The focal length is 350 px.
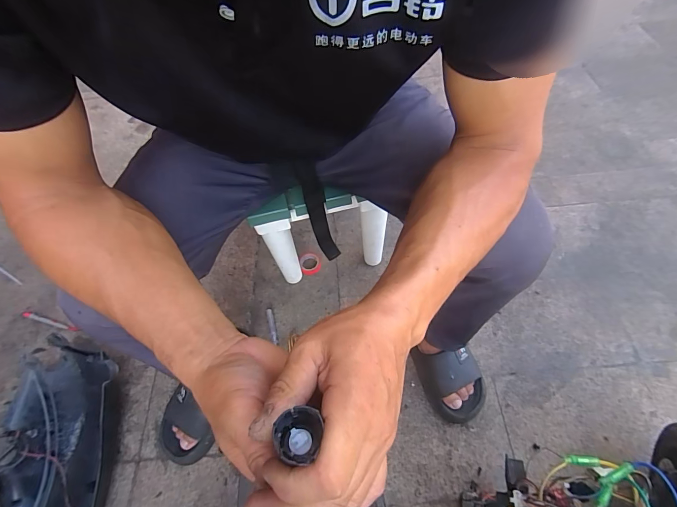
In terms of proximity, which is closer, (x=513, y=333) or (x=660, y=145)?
(x=513, y=333)

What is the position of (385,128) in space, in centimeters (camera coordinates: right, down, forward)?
(5.9, -15.8, 44.3)

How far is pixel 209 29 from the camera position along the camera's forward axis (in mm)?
225

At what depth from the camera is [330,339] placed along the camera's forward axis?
0.689ft

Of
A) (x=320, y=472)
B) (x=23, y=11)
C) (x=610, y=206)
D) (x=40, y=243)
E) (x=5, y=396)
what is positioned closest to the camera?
(x=320, y=472)

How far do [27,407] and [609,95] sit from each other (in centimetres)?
167.3

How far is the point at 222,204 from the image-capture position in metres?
0.452

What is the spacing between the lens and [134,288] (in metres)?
0.271

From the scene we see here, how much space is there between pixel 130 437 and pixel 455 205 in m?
0.747

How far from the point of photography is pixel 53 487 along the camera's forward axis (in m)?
0.634

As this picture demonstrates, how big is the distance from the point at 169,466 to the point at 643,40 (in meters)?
1.782

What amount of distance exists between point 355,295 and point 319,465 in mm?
654

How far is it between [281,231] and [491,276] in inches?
15.03

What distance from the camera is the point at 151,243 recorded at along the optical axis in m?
0.298

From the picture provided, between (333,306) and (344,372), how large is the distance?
0.619 m

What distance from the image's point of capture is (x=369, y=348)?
20.5 centimetres

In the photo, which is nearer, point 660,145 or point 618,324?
point 618,324

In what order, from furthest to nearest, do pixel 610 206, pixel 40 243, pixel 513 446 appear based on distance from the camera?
pixel 610 206 > pixel 513 446 > pixel 40 243

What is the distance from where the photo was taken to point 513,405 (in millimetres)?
673

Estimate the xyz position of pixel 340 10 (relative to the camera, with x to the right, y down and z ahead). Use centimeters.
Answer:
(0.1, -14.9, 21.4)

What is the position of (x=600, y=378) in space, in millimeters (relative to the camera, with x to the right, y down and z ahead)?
(510, 243, 683)

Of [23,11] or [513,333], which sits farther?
[513,333]

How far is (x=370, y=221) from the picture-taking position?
2.335ft
